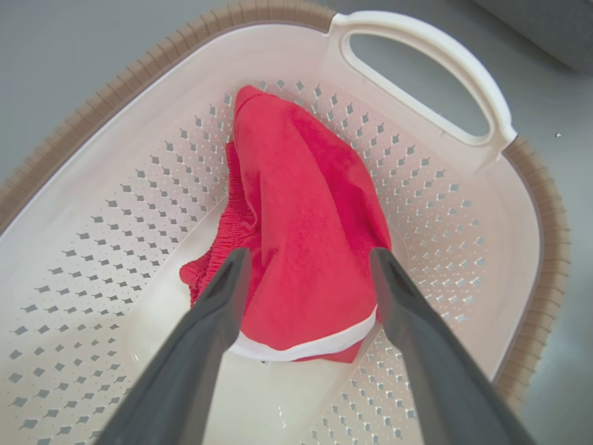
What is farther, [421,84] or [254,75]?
[421,84]

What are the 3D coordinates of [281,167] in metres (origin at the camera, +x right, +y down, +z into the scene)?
(-0.009, -0.034, 0.189)

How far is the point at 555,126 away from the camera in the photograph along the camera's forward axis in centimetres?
36.9

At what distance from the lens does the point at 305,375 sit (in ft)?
0.873

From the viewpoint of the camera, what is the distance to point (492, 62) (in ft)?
1.258

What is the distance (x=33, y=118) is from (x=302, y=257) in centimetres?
39.2

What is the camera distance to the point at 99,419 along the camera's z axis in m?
0.208

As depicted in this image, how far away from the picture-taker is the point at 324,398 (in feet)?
0.823

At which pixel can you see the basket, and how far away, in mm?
[107,204], 218 mm

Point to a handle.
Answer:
[434, 55]

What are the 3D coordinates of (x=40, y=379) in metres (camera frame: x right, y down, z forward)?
(-0.169, 0.103, 0.196)

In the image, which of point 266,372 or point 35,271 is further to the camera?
point 266,372

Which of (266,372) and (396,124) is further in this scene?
(266,372)

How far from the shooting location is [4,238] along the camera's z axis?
0.555ft

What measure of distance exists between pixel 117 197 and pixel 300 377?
21.1cm

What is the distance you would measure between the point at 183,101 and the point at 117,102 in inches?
1.76

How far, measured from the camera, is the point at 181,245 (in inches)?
12.45

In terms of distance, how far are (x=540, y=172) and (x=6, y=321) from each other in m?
0.313

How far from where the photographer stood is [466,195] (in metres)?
0.182
